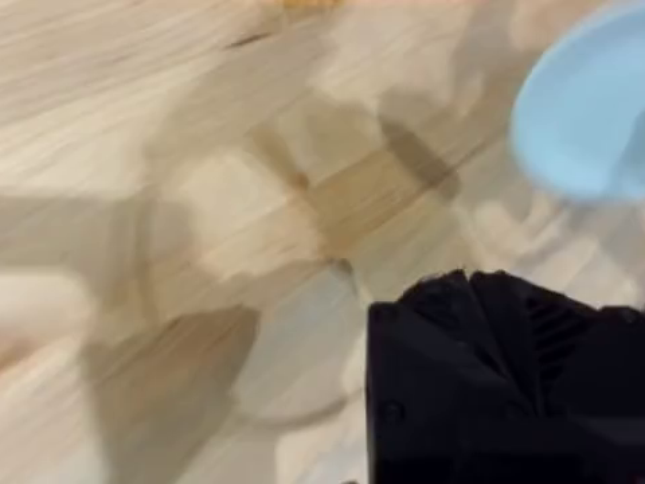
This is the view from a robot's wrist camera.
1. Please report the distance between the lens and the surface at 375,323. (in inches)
That's 6.2in.
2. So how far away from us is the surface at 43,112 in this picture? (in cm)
It's about 23.0cm away.
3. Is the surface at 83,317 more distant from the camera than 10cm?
Yes.
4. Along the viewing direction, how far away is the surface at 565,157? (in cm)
Roughly 24.7cm from the viewpoint.
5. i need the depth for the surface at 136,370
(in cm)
24.3cm from the camera.
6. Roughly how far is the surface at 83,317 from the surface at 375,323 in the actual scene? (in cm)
I'd say 14.8cm.
